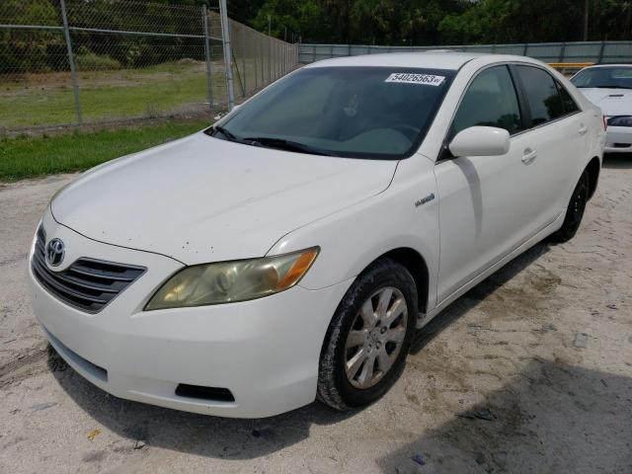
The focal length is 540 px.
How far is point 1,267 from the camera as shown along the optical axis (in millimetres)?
4059

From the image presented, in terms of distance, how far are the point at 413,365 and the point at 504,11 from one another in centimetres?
5043

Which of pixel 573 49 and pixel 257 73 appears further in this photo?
pixel 573 49

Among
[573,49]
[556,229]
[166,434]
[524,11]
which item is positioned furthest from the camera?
[524,11]

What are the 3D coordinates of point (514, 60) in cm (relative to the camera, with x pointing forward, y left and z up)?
(378, -138, 123)

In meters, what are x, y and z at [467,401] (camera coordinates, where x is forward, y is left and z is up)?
(2.65, -0.74, -0.80)

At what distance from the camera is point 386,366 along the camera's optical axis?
2.61m

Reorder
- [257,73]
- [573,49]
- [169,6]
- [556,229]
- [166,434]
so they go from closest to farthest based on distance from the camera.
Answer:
1. [166,434]
2. [556,229]
3. [169,6]
4. [257,73]
5. [573,49]

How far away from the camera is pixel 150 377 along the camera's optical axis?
2076 millimetres

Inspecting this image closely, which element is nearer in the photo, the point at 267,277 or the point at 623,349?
the point at 267,277

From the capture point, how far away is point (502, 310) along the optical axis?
3572 millimetres

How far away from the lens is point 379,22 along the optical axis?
62.7 meters

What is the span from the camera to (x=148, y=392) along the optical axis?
2.12 m

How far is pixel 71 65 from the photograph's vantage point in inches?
383

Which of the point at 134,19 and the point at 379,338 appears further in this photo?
the point at 134,19

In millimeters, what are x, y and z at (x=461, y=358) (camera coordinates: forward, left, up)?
(3002, -804, -673)

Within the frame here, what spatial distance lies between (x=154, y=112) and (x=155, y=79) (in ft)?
8.34

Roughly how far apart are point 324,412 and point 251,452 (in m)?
0.41

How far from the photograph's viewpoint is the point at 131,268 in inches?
81.9

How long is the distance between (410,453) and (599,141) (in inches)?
147

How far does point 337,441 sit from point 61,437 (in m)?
1.19

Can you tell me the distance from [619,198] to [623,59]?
25.7m

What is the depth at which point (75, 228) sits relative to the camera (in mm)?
2334
